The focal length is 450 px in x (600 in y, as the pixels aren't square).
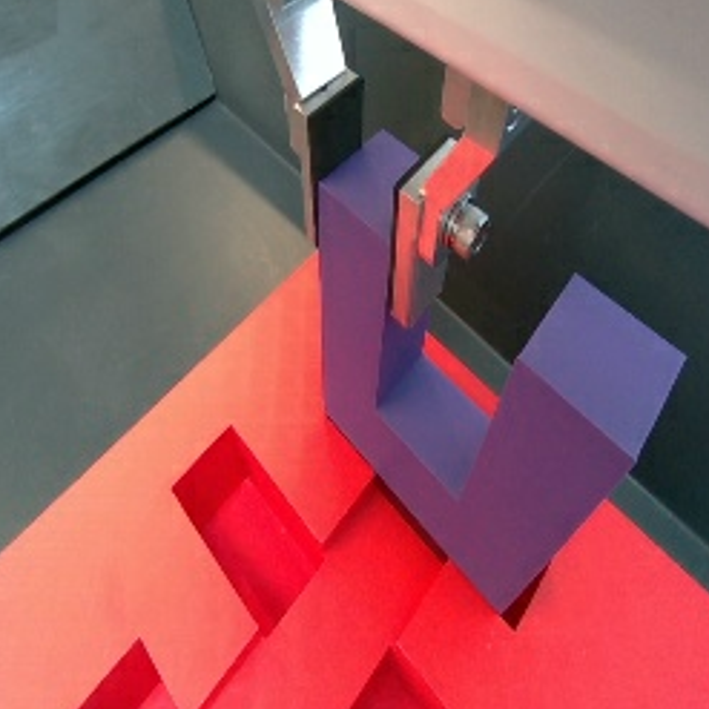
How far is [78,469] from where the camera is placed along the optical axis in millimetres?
255

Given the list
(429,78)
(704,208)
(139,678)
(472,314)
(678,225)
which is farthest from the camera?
(472,314)

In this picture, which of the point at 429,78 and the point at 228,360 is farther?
the point at 429,78

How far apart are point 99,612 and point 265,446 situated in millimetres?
81

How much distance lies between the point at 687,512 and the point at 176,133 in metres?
0.43

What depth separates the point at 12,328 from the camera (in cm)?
29.7

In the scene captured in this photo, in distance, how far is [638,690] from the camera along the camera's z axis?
0.17m

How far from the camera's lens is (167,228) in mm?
341

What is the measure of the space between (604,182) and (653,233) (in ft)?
0.10

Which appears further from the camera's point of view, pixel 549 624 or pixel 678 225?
pixel 678 225

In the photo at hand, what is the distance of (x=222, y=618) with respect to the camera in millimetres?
174

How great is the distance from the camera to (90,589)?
177 mm

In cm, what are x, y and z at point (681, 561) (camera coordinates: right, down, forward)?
(17.5, 8.3, 24.0)

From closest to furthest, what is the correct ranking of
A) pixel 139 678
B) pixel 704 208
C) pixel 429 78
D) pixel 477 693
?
pixel 704 208 → pixel 477 693 → pixel 139 678 → pixel 429 78

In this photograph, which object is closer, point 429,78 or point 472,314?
point 429,78

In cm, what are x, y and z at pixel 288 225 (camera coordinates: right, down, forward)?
(-5.1, -7.5, 34.5)

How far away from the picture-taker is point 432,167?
116 millimetres

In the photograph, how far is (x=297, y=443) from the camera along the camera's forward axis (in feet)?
0.68

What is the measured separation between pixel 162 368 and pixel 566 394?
9.88 inches

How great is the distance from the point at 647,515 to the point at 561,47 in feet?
0.82

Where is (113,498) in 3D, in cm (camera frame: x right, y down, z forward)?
(-10.6, 4.7, 19.4)

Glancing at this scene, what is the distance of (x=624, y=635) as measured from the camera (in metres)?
0.17
